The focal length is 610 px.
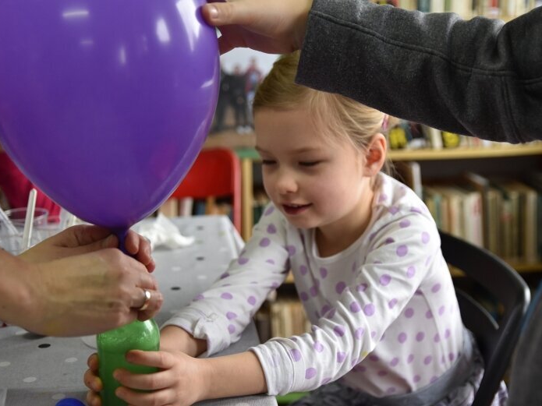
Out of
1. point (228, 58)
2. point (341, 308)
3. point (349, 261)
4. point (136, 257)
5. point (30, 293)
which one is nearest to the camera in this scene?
point (30, 293)

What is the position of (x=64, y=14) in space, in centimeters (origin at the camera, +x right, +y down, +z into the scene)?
(-18, -16, 52)

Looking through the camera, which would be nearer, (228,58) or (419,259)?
(419,259)

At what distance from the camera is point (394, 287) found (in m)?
0.83

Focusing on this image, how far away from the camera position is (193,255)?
1.18 meters

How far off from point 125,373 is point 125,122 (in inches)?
10.3

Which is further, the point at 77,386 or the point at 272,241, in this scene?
the point at 272,241

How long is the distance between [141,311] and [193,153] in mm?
173

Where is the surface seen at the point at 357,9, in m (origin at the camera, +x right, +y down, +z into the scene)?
(0.09, -0.20, 0.64)

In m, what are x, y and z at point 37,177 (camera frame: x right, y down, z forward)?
(-0.22, -0.02, 0.59)

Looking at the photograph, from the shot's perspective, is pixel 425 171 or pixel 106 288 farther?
pixel 425 171

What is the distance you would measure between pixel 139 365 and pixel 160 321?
23 cm

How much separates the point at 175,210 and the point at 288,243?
1.10 m

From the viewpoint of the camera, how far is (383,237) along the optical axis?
0.91 metres

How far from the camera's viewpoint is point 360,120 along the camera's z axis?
3.30 feet

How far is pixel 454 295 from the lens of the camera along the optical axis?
101 centimetres

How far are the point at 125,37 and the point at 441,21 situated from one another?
316 millimetres

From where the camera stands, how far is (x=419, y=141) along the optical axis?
2313mm

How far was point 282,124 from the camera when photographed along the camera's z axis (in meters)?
0.95

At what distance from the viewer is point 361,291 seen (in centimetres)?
81

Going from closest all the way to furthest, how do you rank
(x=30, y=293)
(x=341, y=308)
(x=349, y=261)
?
(x=30, y=293) → (x=341, y=308) → (x=349, y=261)

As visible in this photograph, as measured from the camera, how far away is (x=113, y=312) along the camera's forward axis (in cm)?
53

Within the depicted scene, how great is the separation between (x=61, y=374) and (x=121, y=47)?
1.37ft
